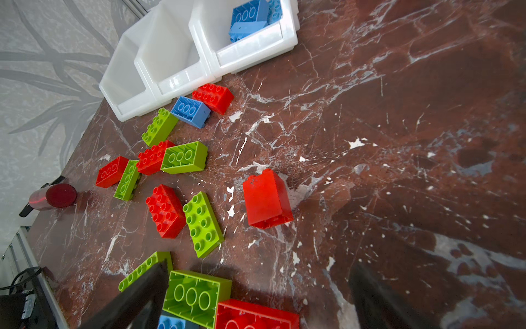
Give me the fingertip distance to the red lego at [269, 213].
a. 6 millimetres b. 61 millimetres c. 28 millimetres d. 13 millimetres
b
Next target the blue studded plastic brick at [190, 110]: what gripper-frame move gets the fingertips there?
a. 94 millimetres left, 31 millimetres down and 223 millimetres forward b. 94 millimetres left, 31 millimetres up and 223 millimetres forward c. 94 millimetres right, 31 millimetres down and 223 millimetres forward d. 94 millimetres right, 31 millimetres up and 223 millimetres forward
b
